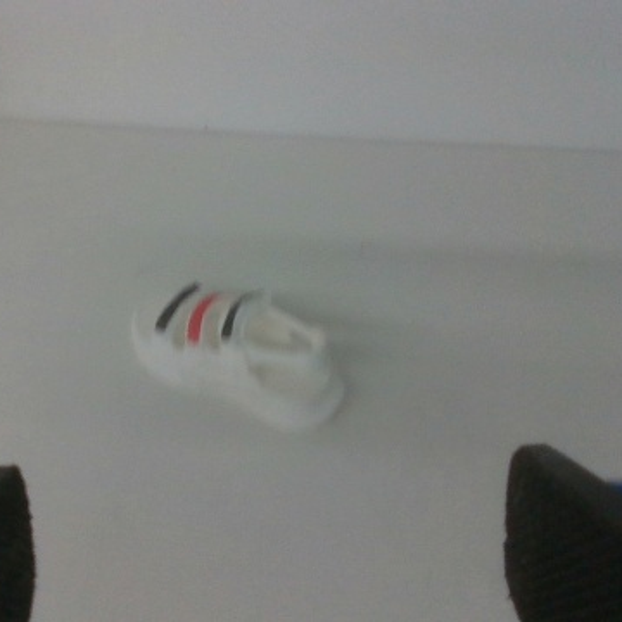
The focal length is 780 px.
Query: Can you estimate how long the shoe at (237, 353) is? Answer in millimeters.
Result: 113 mm, roughly.
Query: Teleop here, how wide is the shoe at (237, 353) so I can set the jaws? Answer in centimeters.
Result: It's about 6.4 cm across.
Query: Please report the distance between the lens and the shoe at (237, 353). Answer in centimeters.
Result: I'd estimate 40.6 cm.
